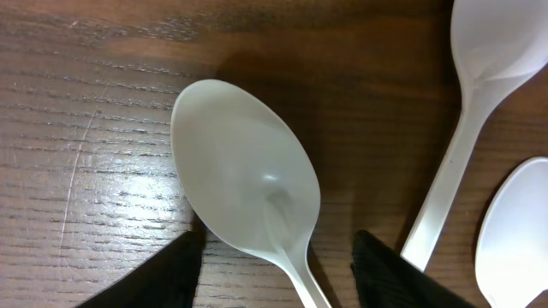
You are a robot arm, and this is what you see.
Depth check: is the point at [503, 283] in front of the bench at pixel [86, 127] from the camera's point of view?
No.

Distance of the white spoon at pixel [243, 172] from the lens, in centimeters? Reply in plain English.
The photo places the white spoon at pixel [243, 172] at a depth of 9 cm.

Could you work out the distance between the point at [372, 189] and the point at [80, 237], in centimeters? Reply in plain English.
The segment joining the point at [372, 189] and the point at [80, 237] has a length of 10 cm.

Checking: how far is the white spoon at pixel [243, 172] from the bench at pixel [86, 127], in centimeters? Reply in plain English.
distance from the white spoon at pixel [243, 172] to the bench at pixel [86, 127] is roughly 5 cm

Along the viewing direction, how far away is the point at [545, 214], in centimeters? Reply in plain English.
The estimated depth of the point at [545, 214] from the camera is 11 cm.

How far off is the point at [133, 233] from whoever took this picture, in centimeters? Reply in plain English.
The distance from the camera to the point at [133, 233] is 10 cm.

